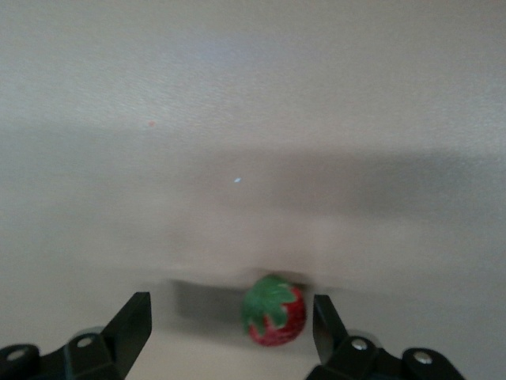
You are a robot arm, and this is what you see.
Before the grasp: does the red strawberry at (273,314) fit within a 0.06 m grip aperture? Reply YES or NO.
YES

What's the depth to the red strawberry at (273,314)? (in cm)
13.8

